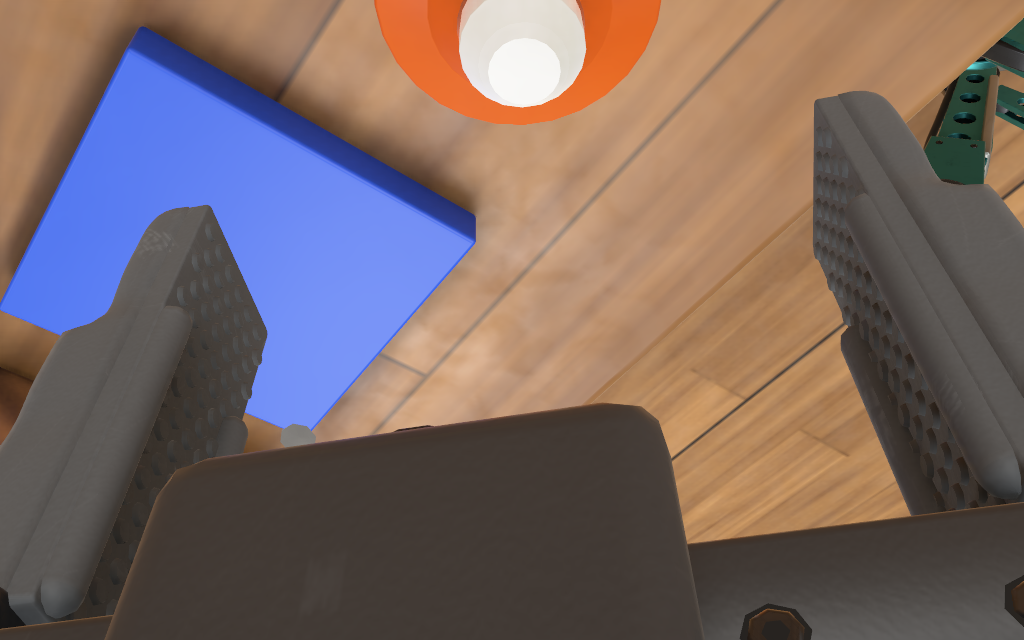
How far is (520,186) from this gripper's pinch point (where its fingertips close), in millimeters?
249

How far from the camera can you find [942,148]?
98.5 centimetres

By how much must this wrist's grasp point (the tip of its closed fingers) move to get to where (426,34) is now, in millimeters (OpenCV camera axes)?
(-21, -53, 71)

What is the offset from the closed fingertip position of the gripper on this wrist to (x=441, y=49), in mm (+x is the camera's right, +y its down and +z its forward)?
(-18, -49, 72)

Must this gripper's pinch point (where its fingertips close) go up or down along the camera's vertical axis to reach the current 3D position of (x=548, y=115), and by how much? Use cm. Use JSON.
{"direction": "up", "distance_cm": 3.8}

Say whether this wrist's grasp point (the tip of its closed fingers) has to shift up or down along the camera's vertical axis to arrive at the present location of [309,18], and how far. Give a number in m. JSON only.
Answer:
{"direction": "up", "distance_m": 0.095}

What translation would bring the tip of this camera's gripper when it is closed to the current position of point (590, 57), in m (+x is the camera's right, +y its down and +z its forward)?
(0.018, -0.048, 0.074)

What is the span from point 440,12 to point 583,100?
0.152ft

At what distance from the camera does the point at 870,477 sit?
6.243ft

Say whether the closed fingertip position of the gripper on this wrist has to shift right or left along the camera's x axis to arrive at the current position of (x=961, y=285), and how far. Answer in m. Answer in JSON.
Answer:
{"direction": "right", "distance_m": 0.048}

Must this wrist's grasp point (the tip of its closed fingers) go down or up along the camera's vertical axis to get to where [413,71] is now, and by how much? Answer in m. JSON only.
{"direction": "up", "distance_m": 0.047}

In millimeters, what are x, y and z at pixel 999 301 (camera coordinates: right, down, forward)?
(51, -2, 101)

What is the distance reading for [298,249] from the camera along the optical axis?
1.304 ft

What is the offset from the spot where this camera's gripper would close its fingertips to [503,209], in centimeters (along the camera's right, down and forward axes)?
(-0.5, -3.2, 25.4)

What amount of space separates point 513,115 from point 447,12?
0.038 meters

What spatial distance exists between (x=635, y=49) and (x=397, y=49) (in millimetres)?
59

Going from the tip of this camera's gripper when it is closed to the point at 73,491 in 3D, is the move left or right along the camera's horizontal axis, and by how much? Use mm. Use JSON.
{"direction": "left", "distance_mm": 50}

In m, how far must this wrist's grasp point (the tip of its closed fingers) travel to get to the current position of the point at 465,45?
0.068

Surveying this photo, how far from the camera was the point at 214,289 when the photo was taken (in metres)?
0.151

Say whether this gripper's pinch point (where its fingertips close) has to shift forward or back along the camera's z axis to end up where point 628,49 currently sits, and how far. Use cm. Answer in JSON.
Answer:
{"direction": "forward", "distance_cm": 8.0}
